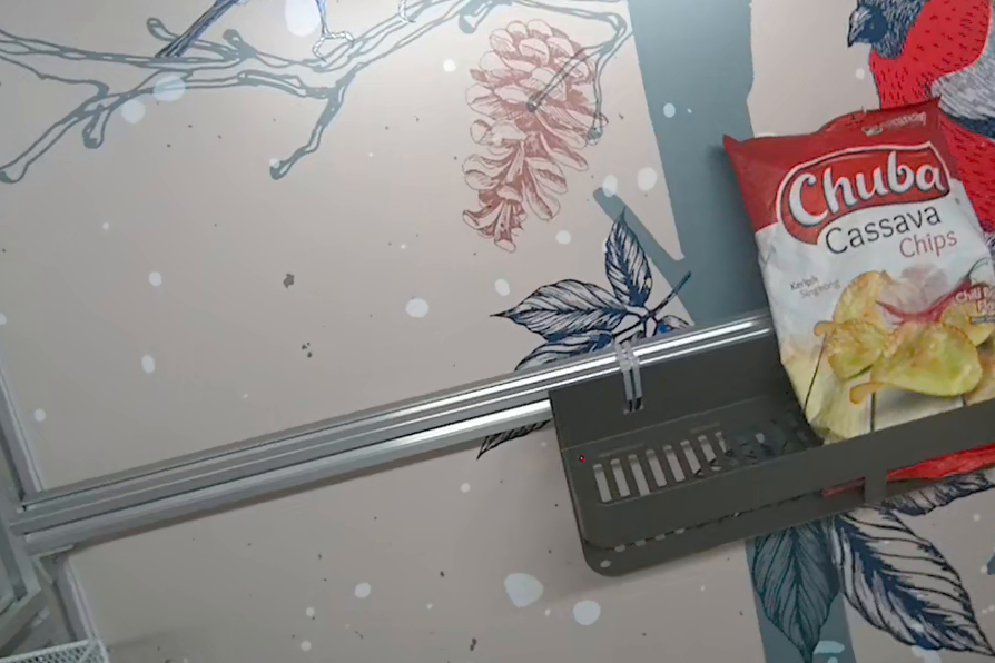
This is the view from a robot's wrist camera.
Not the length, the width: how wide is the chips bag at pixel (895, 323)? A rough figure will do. About 16 cm
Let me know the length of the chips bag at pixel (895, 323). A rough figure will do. About 23 cm
